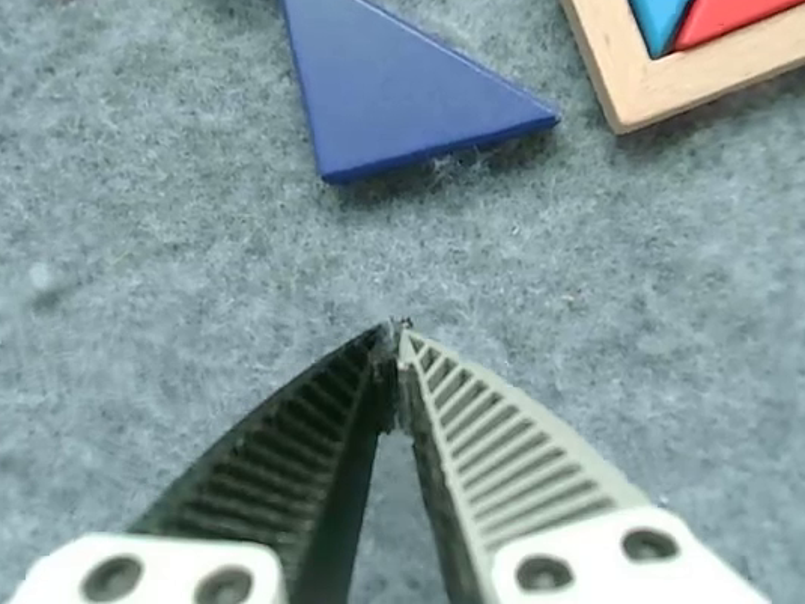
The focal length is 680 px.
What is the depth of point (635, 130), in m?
0.135
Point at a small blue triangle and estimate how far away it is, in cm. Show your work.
Pixel: (393, 100)
Opposite edges: (329, 181), (417, 31)
Apparent size = √((417 − 329)² + (181 − 31)²) = 174 px
Physical size ≈ 3.3 cm
Distance = focal length × physical size ÷ apparent size = 680 × 3.3 ÷ 174 = 12.9 cm
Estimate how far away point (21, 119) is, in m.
0.147
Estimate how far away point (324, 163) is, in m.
0.131
